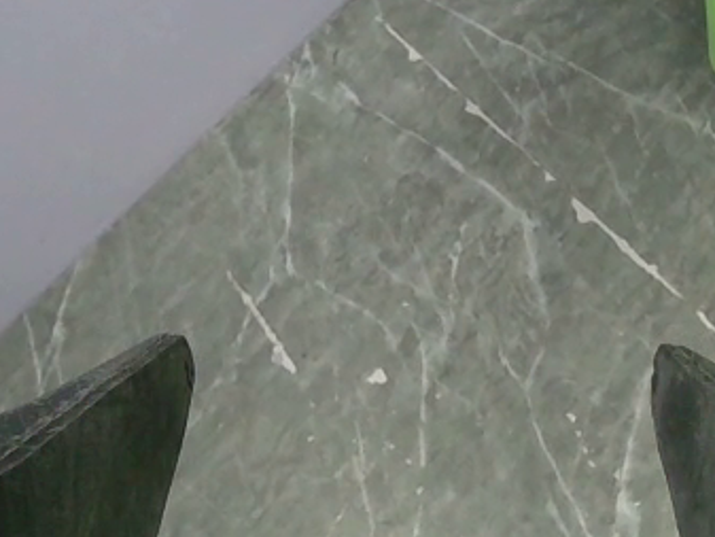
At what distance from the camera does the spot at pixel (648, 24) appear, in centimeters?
Estimated at 56.8 cm.
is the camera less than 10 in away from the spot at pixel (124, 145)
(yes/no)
no
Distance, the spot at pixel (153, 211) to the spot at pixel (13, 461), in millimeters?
Estimated: 629 mm.
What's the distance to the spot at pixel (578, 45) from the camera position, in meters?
Around 0.586 m.
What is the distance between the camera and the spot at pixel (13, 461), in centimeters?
Around 9.3 cm.
